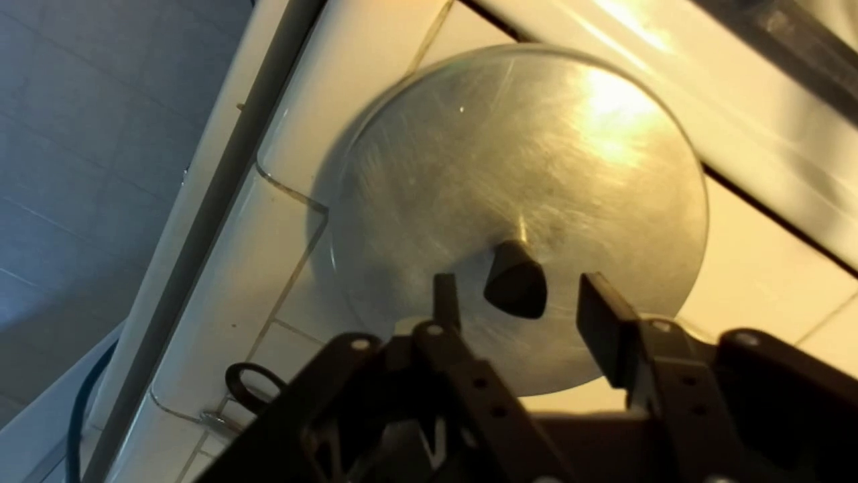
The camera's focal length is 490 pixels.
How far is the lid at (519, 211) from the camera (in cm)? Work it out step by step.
Actual span ≈ 14.8 cm
Endpoints: (359, 137), (690, 290)
Span in the image = √((690 − 359)² + (290 − 137)²) = 365 px
Depth = focal length × actual span ÷ span in the image = 490 × 14.8 ÷ 365 = 19.9 cm
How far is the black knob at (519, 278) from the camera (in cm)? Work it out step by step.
Actual span ≈ 2.3 cm
Endpoints: (510, 314), (526, 252)
Span in the image = √((526 − 510)² + (314 − 252)²) = 64 px
Depth = focal length × actual span ÷ span in the image = 490 × 2.3 ÷ 64 = 17.6 cm
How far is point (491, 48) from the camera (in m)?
0.177
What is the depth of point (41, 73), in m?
1.177
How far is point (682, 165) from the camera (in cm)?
18.3
